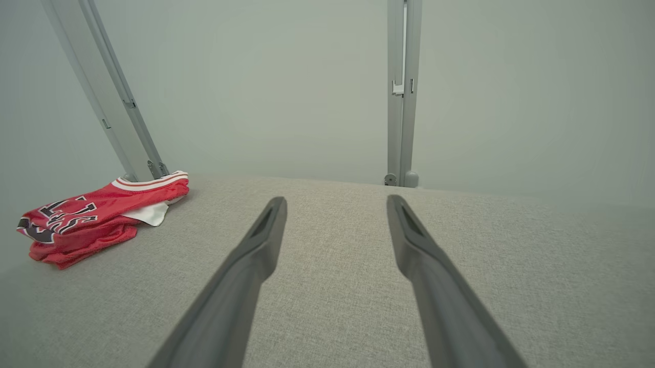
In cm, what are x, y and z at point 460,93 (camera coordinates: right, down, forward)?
(32.3, -21.8, 59.9)

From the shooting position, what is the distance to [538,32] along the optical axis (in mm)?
494

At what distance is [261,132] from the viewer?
2.732ft

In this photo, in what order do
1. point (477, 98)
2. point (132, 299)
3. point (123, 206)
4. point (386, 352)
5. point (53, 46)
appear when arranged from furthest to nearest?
point (53, 46) → point (477, 98) → point (123, 206) → point (132, 299) → point (386, 352)

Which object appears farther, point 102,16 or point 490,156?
point 102,16

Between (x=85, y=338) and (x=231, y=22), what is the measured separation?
2.465ft

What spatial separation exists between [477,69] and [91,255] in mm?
813

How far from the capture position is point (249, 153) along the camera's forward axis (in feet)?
2.93

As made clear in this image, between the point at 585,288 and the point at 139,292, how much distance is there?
1.584 ft

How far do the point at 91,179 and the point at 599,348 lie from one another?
1.25 m

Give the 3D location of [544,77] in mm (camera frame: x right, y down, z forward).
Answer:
(472, -230, 526)

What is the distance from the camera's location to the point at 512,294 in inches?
9.39

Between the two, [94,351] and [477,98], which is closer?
[94,351]

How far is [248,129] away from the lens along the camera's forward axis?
84.6 cm

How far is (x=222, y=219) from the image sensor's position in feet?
1.32

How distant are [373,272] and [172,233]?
0.31 meters

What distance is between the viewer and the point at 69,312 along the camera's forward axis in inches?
11.23

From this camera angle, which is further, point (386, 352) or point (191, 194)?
point (191, 194)

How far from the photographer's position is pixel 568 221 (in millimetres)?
325

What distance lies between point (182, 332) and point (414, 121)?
0.70 m

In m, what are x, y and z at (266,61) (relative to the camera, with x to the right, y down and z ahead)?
(-0.169, -0.347, 0.709)

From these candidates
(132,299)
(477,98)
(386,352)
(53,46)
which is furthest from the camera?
(53,46)

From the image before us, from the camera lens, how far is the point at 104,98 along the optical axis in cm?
88.3
